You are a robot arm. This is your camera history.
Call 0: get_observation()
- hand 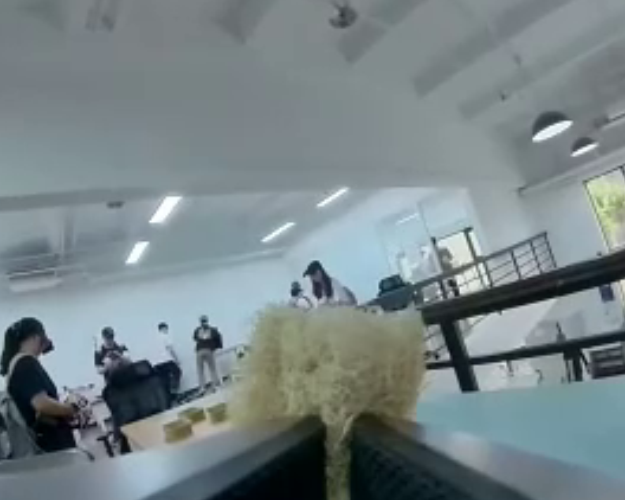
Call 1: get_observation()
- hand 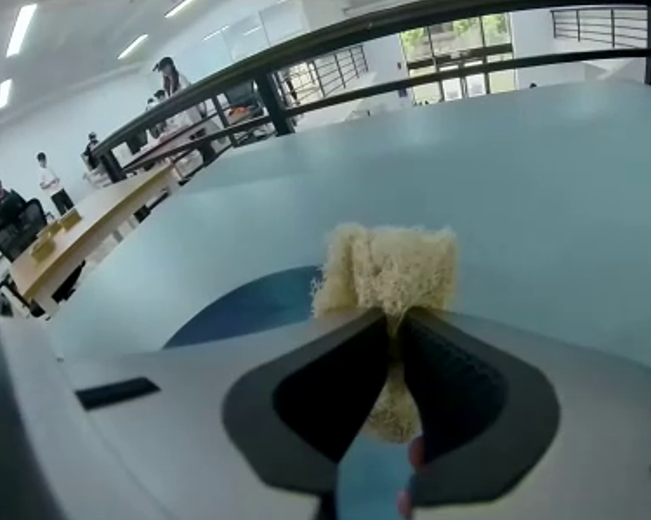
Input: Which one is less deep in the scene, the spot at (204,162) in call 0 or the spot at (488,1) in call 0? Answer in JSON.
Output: {"result": "spot at (204,162) in call 0"}
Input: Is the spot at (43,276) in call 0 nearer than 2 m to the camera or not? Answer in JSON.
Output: {"result": false}
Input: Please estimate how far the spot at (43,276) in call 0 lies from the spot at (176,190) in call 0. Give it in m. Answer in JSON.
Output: {"result_m": 3.99}
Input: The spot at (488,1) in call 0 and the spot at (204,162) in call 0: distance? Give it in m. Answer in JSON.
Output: {"result_m": 3.89}
